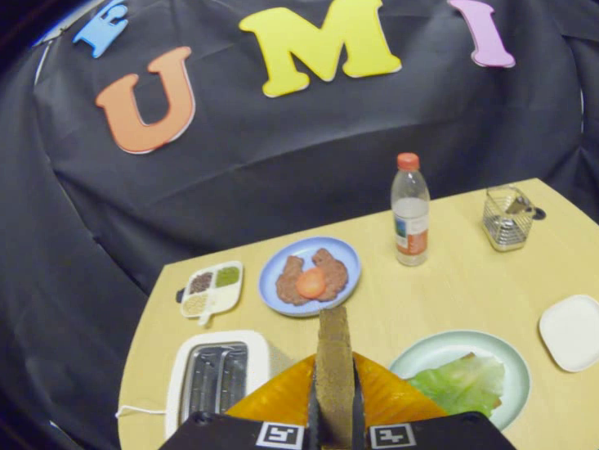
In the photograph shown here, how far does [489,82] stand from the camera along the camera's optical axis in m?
0.49

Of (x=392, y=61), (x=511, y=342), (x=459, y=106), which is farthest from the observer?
(x=459, y=106)

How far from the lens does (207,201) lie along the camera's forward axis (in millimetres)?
718

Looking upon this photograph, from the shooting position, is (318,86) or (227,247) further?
(227,247)

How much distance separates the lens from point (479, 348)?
0.26 m

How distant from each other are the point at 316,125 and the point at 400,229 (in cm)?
38.1

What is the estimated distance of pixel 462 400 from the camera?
19.5 centimetres

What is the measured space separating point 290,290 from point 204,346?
0.788 feet

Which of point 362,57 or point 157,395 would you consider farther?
point 362,57

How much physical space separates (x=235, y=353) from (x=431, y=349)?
0.26 m

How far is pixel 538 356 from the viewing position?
20.4cm

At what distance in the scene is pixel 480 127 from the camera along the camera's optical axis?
58.8 cm

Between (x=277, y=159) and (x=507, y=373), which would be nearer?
(x=507, y=373)

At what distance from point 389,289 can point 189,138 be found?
633mm

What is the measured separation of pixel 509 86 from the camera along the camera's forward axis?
18.88 inches

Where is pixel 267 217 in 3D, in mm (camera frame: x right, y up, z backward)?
(-92, 26, -755)

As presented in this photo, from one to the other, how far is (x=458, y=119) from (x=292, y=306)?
0.69 meters

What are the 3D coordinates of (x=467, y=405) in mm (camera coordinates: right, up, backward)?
(186, -243, -186)

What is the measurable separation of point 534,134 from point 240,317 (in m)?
1.04

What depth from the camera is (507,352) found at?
0.23 m

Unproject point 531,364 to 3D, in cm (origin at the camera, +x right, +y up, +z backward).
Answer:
(31.3, -22.2, -20.1)

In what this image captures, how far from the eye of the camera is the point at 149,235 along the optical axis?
2.471 ft

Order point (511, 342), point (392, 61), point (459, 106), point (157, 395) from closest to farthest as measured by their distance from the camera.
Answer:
1. point (511, 342)
2. point (157, 395)
3. point (392, 61)
4. point (459, 106)
